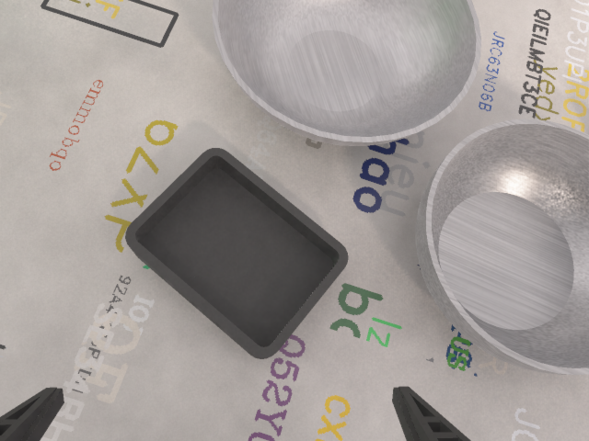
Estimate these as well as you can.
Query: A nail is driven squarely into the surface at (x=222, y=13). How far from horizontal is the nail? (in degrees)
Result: 19 deg.
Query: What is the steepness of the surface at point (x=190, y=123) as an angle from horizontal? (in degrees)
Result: 0 deg.
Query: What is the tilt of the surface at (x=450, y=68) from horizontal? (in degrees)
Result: 63 deg.
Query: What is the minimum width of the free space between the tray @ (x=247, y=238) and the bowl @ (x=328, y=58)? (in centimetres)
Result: 2.8 centimetres.
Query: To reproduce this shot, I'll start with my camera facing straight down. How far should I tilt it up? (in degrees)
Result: 19 deg.
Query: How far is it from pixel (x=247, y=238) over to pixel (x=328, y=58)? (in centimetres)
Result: 12.8 centimetres.
